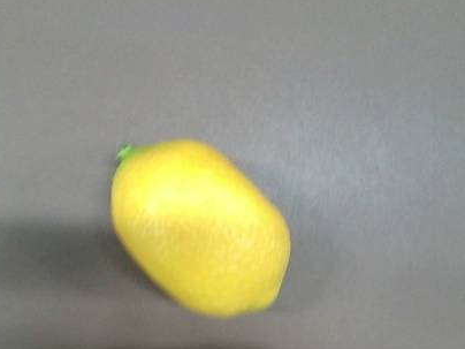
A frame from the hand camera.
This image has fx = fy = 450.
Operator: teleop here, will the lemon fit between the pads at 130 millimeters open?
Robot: yes
